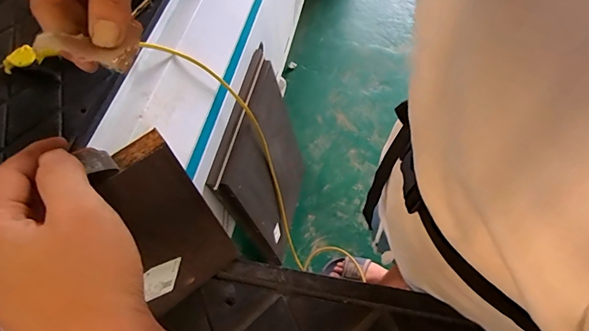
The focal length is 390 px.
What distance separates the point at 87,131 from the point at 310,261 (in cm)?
90.6

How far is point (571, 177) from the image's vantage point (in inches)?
8.44

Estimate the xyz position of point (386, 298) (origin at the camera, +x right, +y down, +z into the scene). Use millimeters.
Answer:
(103, 148, 438)

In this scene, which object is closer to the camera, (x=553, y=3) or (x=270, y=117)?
(x=553, y=3)

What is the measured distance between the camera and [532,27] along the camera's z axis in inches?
7.91

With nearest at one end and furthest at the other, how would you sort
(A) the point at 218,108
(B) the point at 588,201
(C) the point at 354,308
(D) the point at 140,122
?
(B) the point at 588,201, (C) the point at 354,308, (D) the point at 140,122, (A) the point at 218,108

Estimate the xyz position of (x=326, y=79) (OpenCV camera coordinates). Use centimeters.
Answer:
(14.3, -39.3, 177.3)

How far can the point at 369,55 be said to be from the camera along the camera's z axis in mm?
1824

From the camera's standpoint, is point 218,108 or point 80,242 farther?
point 218,108

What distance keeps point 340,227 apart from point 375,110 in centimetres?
54.6

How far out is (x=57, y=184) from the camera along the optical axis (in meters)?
0.202

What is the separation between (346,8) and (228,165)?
4.686 ft

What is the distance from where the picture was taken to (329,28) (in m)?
1.924

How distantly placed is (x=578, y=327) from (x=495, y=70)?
158 mm

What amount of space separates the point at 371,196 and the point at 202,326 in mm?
247

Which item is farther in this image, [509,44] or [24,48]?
[24,48]

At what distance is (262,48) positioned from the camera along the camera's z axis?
1.085 meters

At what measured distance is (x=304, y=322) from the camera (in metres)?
0.434

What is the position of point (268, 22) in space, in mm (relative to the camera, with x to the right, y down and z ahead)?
(-79, -427, 1153)

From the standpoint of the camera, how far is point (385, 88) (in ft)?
5.546

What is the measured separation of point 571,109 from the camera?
0.660ft

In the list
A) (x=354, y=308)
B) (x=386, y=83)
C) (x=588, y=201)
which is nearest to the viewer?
(x=588, y=201)

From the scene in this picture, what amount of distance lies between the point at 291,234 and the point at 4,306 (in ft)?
4.044
